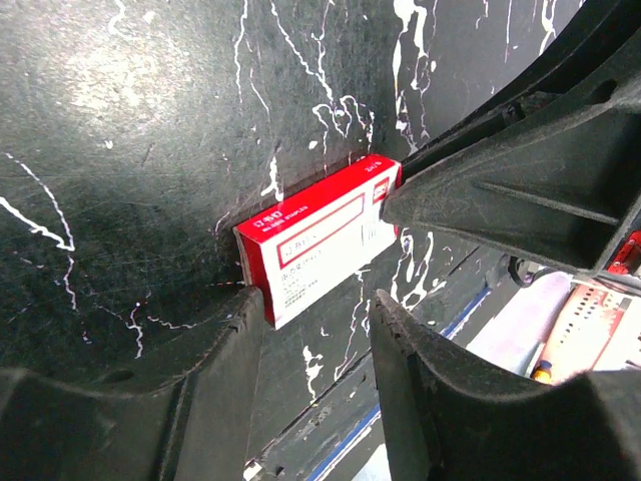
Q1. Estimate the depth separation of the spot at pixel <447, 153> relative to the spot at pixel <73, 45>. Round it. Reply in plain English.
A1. The front-to-back separation from the spot at pixel <73, 45> back to the spot at pixel <447, 153> is 3 in.

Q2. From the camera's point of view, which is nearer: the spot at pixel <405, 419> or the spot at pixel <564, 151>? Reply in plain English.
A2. The spot at pixel <405, 419> and the spot at pixel <564, 151> differ in depth, and the closer of them is the spot at pixel <405, 419>.

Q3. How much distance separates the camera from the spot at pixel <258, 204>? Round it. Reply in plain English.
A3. Seen from the camera, the spot at pixel <258, 204> lies at a depth of 6 in.

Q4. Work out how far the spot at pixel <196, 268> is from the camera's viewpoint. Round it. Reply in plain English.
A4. The depth of the spot at pixel <196, 268> is 5 in.

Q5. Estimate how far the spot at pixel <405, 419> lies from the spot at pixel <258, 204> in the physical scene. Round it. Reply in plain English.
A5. In the real scene, the spot at pixel <258, 204> and the spot at pixel <405, 419> are separated by 3 in, point to point.

